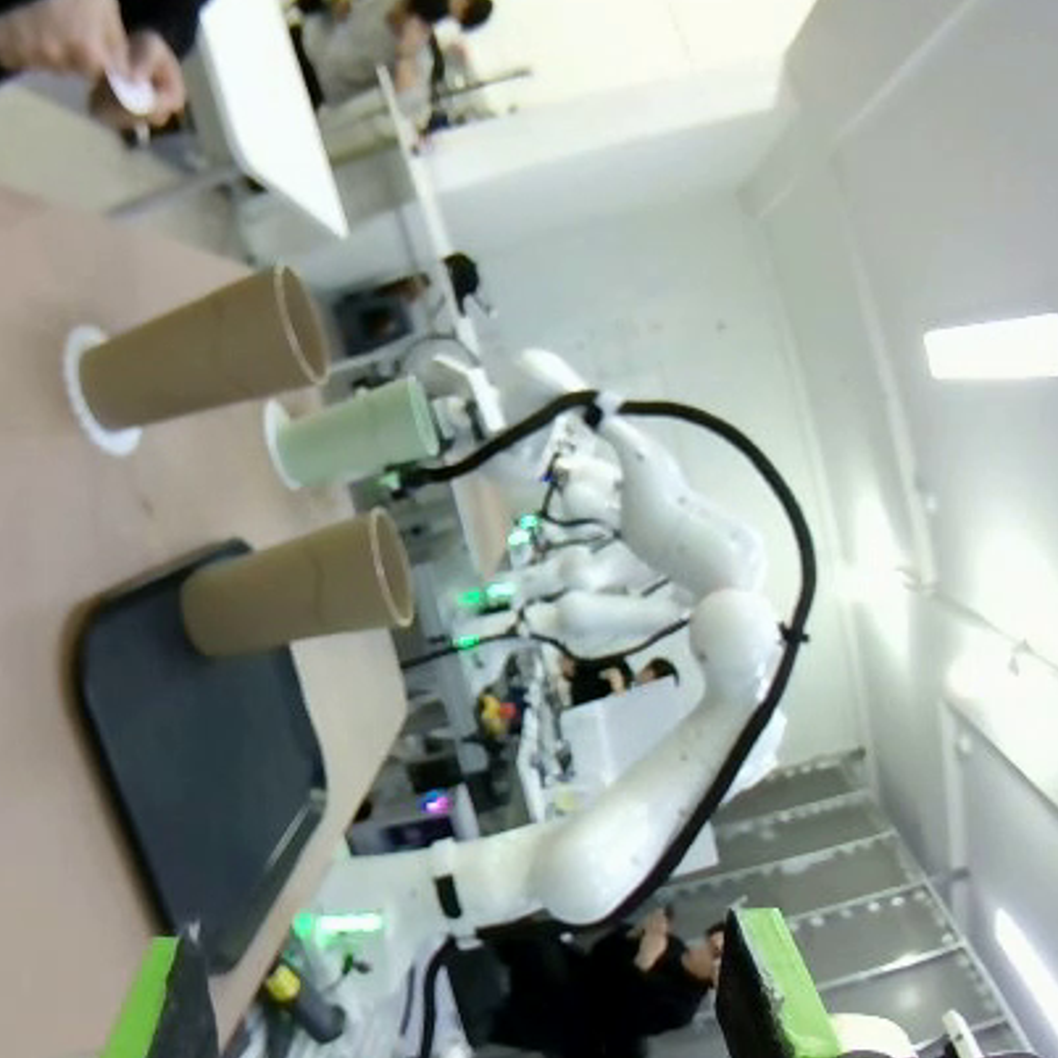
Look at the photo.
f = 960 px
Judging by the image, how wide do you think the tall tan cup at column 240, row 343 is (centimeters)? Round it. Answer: Approx. 7 centimeters.
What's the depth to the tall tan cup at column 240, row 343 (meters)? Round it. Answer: Approx. 0.59 meters.
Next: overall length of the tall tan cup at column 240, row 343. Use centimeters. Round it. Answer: Approx. 17 centimeters.
